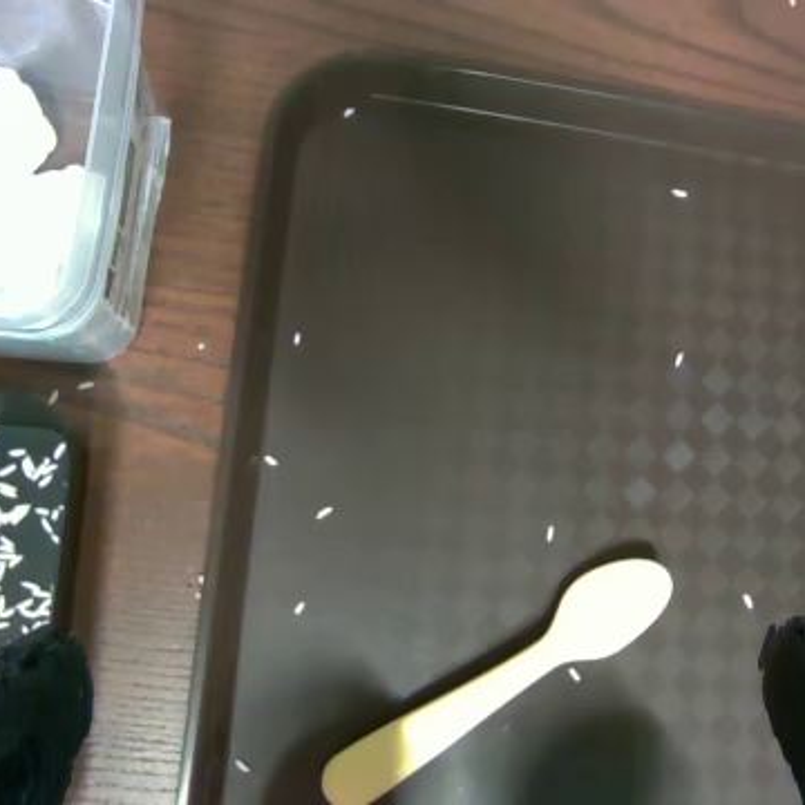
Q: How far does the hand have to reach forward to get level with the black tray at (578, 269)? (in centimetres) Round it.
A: approximately 25 centimetres
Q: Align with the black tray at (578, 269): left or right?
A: right
